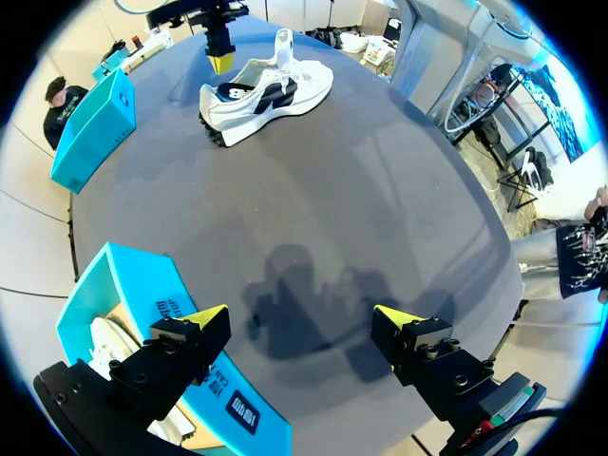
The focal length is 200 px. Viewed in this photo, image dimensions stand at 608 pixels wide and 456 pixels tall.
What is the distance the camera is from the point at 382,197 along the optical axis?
319 millimetres

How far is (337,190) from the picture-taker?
31.9 cm

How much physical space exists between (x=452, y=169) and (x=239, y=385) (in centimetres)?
57.5

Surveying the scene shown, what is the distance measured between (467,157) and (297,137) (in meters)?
1.86

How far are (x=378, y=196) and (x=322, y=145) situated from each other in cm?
13.4

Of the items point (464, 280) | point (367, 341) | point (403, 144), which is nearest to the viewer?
point (367, 341)

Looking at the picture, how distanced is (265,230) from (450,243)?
0.34 metres

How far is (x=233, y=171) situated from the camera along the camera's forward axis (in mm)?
323

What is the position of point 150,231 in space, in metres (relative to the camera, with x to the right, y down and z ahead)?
(-0.280, -0.003, 0.295)

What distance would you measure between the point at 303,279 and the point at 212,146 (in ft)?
0.97

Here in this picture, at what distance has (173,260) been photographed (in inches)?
11.24

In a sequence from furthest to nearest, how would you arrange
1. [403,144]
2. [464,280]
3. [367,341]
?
[403,144], [464,280], [367,341]

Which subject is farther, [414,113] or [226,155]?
[414,113]

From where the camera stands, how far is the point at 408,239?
0.30 m

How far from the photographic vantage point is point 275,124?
348mm

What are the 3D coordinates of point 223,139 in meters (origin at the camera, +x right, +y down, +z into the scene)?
(-0.142, -0.169, 0.315)

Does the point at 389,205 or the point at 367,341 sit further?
the point at 389,205

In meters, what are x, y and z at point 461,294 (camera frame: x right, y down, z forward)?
(0.306, 0.120, 0.284)

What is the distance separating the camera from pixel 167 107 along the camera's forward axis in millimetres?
366

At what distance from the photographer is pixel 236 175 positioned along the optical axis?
321 millimetres

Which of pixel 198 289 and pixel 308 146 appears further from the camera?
pixel 308 146

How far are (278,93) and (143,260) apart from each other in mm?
341

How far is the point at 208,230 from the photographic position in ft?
0.98
